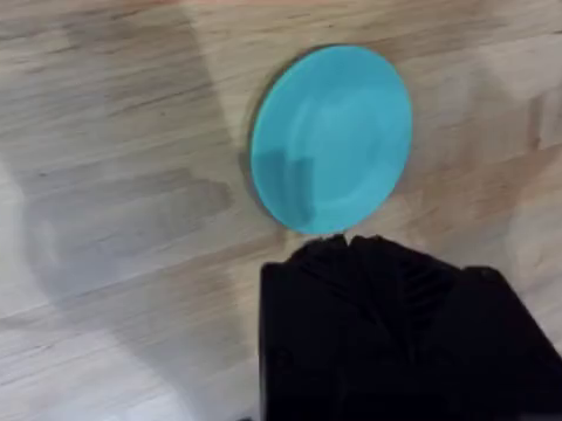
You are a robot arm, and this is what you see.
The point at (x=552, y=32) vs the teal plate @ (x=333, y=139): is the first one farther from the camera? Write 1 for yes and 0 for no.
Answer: 1
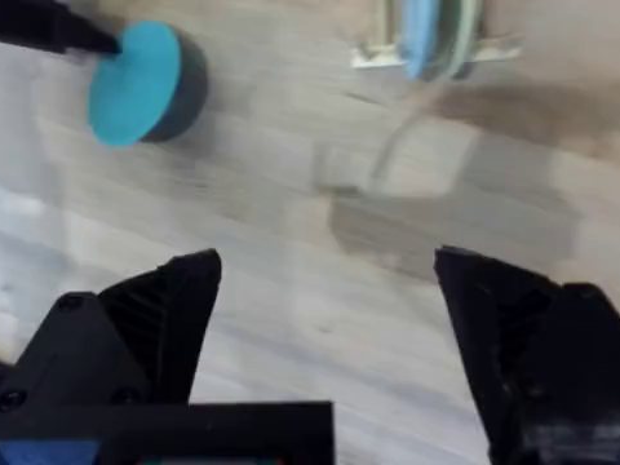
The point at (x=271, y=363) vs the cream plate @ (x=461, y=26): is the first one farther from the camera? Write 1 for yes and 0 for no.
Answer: 1
